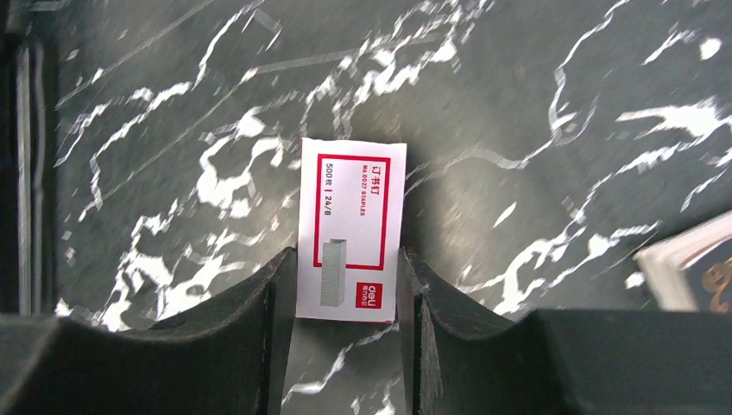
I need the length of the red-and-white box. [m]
0.067 meters
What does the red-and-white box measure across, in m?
0.037 meters
